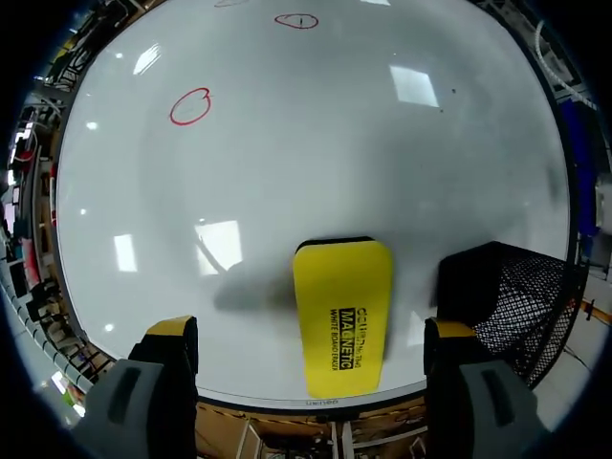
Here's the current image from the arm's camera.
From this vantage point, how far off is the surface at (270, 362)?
Approx. 13.2cm.
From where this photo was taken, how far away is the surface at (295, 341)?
Approx. 12.8cm.
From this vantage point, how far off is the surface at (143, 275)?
Approx. 12.5cm.
